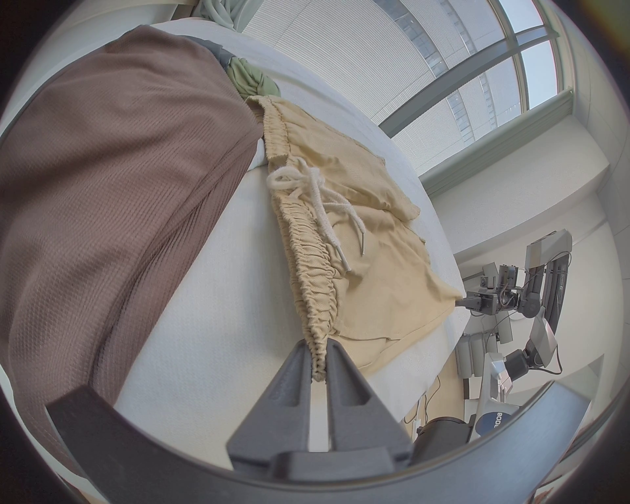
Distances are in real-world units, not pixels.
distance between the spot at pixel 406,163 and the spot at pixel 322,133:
46.0 inches
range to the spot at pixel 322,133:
10.8 inches
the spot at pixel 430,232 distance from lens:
23.6 inches
